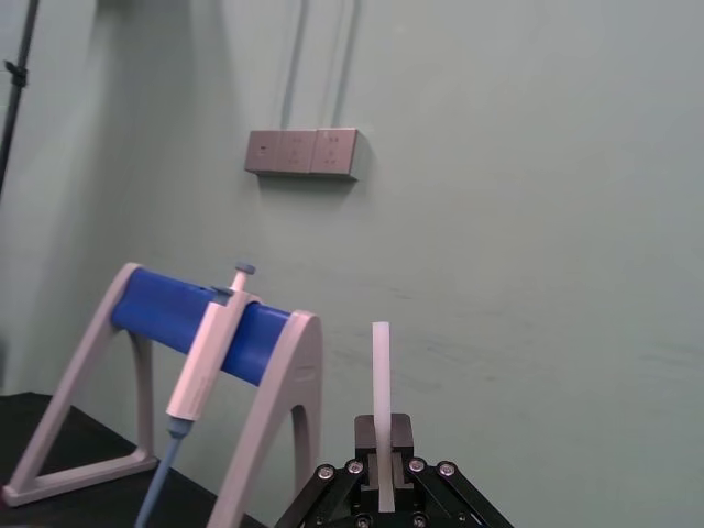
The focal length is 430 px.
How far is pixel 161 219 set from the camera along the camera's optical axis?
42.86 inches

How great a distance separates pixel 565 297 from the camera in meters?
0.62

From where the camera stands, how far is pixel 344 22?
868 millimetres

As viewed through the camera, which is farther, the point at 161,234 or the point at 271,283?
the point at 161,234

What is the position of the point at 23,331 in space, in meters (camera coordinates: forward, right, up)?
(1.380, -1.070, -0.195)

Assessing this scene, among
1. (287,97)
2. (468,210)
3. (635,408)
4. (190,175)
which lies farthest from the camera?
(190,175)

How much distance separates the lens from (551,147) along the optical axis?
65.1 cm

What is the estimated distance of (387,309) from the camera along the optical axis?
757mm

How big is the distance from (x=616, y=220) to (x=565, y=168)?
0.342 ft

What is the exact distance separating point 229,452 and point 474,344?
56.7 cm

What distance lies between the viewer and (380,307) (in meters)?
0.77

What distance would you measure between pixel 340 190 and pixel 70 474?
1.955 ft

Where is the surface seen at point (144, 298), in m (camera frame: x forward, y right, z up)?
(0.490, -0.240, -0.031)

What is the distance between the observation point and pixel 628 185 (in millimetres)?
597

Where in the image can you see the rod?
(380, 374)

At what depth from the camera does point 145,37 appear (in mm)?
1207

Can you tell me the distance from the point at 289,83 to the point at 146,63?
0.54 meters

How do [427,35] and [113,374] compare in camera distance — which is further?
[113,374]
